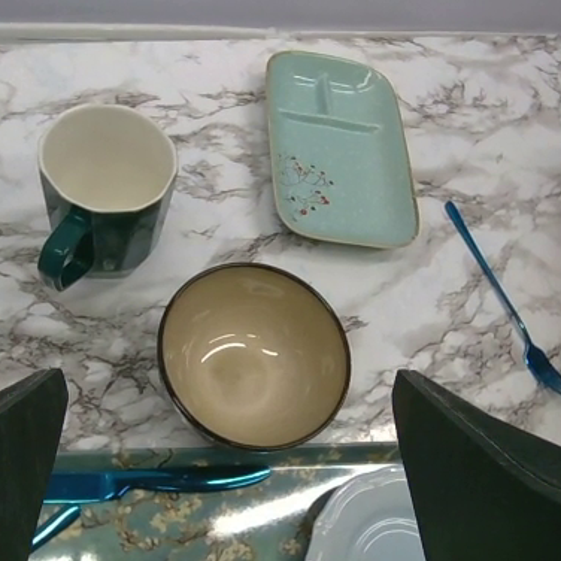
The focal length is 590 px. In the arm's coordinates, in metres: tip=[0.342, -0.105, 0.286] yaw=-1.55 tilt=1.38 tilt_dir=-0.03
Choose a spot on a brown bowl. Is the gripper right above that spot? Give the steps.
Brown bowl: pixel (254, 355)
Spot straight below the gripper: (142, 529)
Error right in the picture ≈ 0.071 m
Error up in the picture ≈ 0.123 m
Picture right, in the arm's axes = (cos(yaw), sin(yaw)) = (cos(-1.55), sin(-1.55)) = (0.021, -1.000)
Picture up, in the arm's axes = (-sin(yaw), cos(yaw)) = (1.000, 0.021)
Move = error right × picture right + error up × picture up = 0.071 × (0.021, -1.000) + 0.123 × (1.000, 0.021) = (0.124, -0.068) m
Goal = tip + move = (0.342, -0.105) + (0.124, -0.068) = (0.466, -0.173) m
Length of the move = √(0.124² + (-0.068)²) = 0.141 m
Lined up (within 0.02 m)? 0.141 ≥ 0.02, so no
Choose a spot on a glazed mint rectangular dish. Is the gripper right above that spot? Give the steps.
Glazed mint rectangular dish: pixel (343, 185)
Spot straight below the gripper: (142, 529)
Error right in the picture ≈ 0.157 m
Error up in the picture ≈ 0.302 m
Picture right, in the arm's axes = (cos(yaw), sin(yaw)) = (cos(-1.55), sin(-1.55)) = (0.021, -1.000)
Picture up, in the arm's axes = (-sin(yaw), cos(yaw)) = (1.000, 0.021)
Move = error right × picture right + error up × picture up = 0.157 × (0.021, -1.000) + 0.302 × (1.000, 0.021) = (0.305, -0.151) m
Goal = tip + move = (0.342, -0.105) + (0.305, -0.151) = (0.647, -0.256) m
Length of the move = √(0.305² + (-0.151)²) = 0.340 m
Lined up (within 0.02 m)? 0.340 ≥ 0.02, so no
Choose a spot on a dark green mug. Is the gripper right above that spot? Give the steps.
Dark green mug: pixel (108, 158)
Spot straight below the gripper: (142, 529)
Error right in the picture ≈ -0.048 m
Error up in the picture ≈ 0.210 m
Picture right, in the arm's axes = (cos(yaw), sin(yaw)) = (cos(-1.55), sin(-1.55)) = (0.021, -1.000)
Picture up, in the arm's axes = (-sin(yaw), cos(yaw)) = (1.000, 0.021)
Move = error right × picture right + error up × picture up = -0.048 × (0.021, -1.000) + 0.210 × (1.000, 0.021) = (0.209, 0.052) m
Goal = tip + move = (0.342, -0.105) + (0.209, 0.052) = (0.551, -0.053) m
Length of the move = √(0.209² + 0.052²) = 0.215 m
Lined up (within 0.02 m)? 0.215 ≥ 0.02, so no
